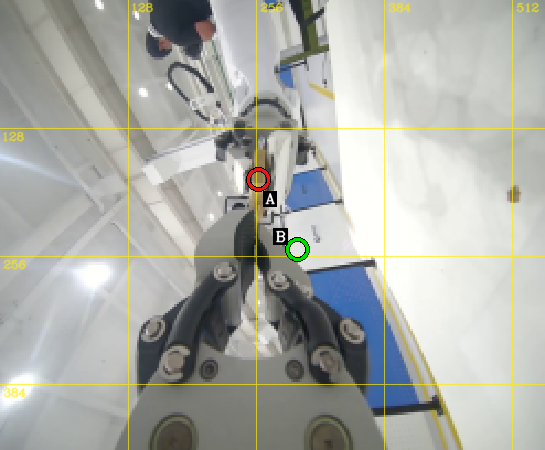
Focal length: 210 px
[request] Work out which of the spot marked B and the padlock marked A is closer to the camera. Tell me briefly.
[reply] The padlock marked A sits closer.
